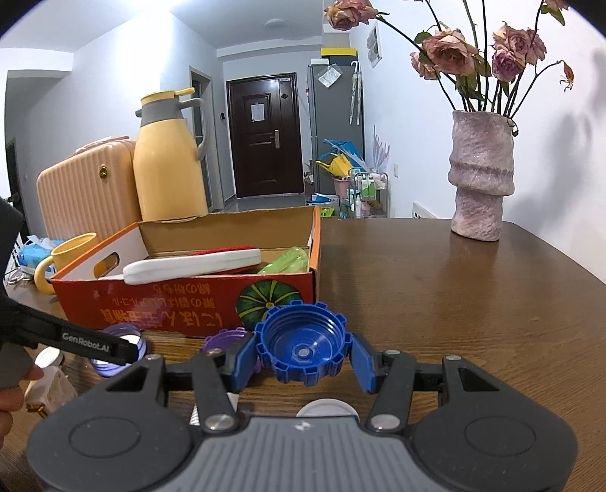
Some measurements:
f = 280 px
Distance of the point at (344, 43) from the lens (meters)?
Roughly 2.661 meters.

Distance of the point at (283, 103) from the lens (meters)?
Roughly 3.968 meters.

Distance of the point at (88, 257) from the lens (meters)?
Roughly 0.317 meters.

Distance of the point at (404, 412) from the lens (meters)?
Roughly 0.061 meters.

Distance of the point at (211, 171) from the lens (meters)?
Roughly 3.851 meters.

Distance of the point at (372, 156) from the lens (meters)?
Roughly 2.357 meters.

